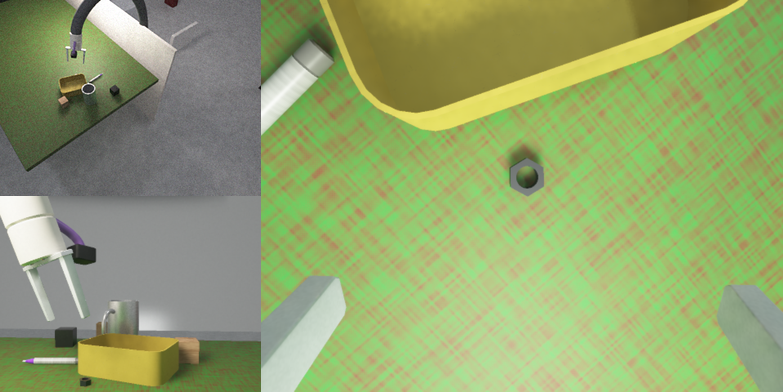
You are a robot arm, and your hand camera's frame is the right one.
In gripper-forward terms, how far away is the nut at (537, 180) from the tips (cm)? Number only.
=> 9.6
